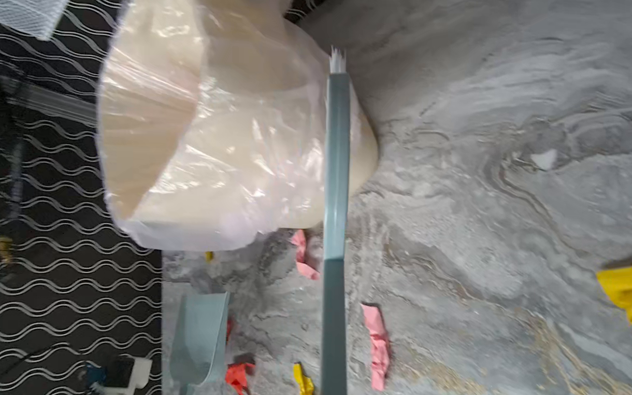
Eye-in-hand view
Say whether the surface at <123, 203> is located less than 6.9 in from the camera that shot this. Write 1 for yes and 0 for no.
0
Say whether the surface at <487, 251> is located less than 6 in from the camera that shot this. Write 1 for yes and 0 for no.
0
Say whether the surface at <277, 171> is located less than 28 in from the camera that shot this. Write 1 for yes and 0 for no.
1
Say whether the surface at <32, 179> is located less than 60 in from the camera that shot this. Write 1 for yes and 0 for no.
1
